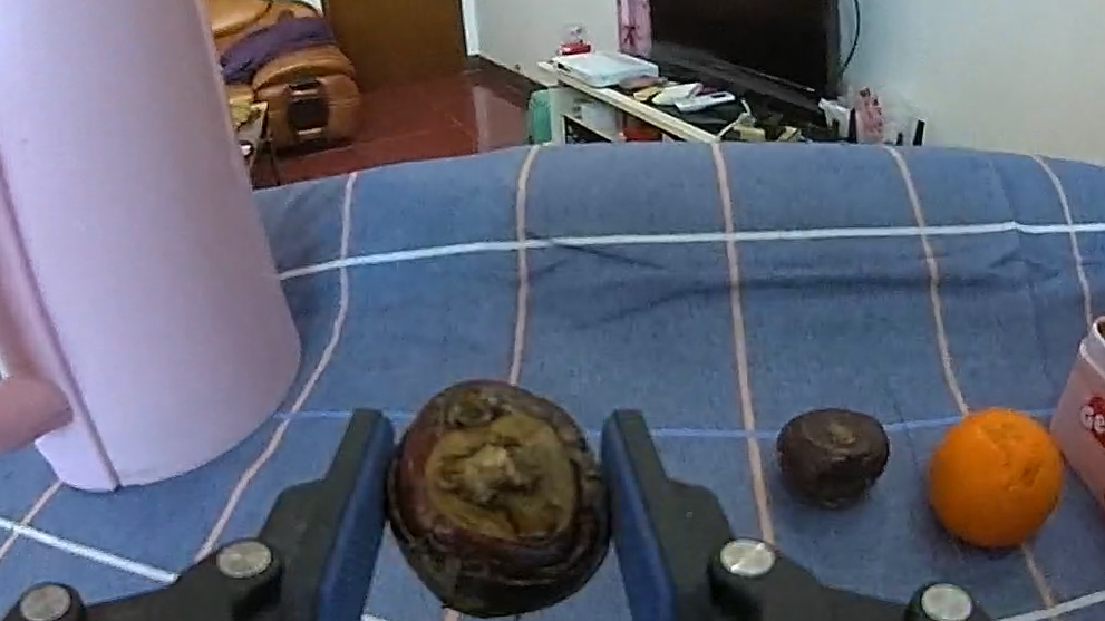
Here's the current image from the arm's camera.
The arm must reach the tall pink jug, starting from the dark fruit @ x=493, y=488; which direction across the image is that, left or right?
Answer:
Left
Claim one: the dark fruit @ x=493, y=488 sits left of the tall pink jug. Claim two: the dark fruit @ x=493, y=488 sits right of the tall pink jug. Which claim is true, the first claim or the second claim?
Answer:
The second claim
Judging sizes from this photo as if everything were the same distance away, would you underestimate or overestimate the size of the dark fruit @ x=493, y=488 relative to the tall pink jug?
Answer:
Overestimate
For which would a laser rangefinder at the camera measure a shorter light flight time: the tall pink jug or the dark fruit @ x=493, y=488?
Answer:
The dark fruit
